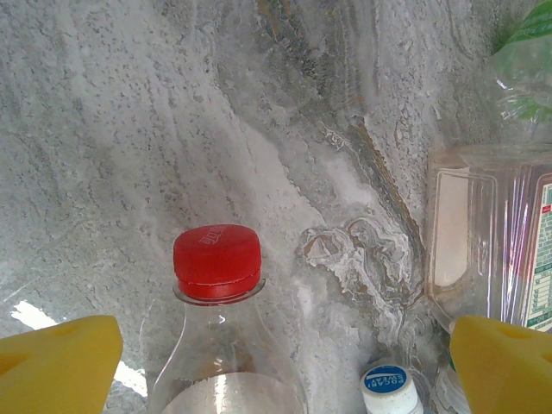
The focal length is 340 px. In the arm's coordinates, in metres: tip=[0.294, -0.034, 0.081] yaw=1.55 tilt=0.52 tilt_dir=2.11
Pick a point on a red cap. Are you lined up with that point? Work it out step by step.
Red cap: pixel (217, 260)
Going straight down, the gripper lands at: (253, 299)
Gap right in the picture: about -0.012 m
Gap up in the picture: about 0.016 m
Picture right, in the arm's axes = (cos(yaw), sin(yaw)) = (cos(1.55), sin(1.55)) = (0.021, 1.000)
Picture up, in the arm's axes = (-sin(yaw), cos(yaw)) = (-1.000, 0.021)
Move = gap right * picture right + gap up * picture up = -0.012 * (0.021, 1.000) + 0.016 * (-1.000, 0.021) = (-0.016, -0.012) m
New position = tip + move = (0.294, -0.034) + (-0.016, -0.012) = (0.278, -0.046) m
Distance to move = sqrt((-0.016)^2 + (-0.012)^2) = 0.02000 m
Lined up (within 0.02 m)? 0.02000 >= 0.02, so no
